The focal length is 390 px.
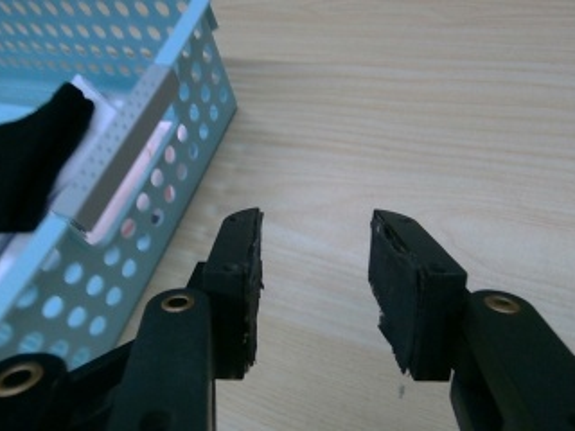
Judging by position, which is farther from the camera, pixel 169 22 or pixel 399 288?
pixel 169 22

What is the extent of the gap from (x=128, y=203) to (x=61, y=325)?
5.9cm

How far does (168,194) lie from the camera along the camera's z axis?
21.3 cm

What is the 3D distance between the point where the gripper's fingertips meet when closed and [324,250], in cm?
9.1

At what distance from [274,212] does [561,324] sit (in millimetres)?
142

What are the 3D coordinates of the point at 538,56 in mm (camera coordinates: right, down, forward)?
(151, -96, 235)

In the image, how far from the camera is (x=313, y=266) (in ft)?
0.652

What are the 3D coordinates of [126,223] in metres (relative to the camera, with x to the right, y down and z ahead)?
(-0.076, 0.004, 0.183)

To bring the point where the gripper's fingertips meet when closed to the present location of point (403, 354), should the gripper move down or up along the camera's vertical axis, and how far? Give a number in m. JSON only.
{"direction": "down", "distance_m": 0.022}

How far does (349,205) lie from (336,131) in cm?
5.3

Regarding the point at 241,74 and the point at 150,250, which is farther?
the point at 241,74

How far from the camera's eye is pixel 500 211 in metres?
0.193

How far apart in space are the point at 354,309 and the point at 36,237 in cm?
13.4

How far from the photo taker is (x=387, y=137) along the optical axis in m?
0.229

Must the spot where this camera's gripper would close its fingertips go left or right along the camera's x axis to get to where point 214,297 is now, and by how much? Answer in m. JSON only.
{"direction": "left", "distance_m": 0.021}

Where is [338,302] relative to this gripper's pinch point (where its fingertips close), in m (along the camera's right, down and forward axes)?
(0.017, 0.035, 0.074)

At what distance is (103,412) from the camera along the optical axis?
58 millimetres

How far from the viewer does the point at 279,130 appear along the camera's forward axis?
0.249m

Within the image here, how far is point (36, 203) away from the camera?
22.0 cm

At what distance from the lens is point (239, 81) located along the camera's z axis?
281 millimetres

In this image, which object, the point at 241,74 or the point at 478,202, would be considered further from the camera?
the point at 241,74

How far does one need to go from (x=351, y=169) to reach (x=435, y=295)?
0.515 feet

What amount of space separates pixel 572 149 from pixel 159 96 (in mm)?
205

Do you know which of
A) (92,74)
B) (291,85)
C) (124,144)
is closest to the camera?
(124,144)

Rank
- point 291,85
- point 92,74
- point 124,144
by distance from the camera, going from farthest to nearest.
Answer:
point 92,74 > point 291,85 > point 124,144

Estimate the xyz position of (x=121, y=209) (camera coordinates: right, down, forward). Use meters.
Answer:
(-0.077, -0.003, 0.179)

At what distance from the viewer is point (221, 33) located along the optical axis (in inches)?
12.46
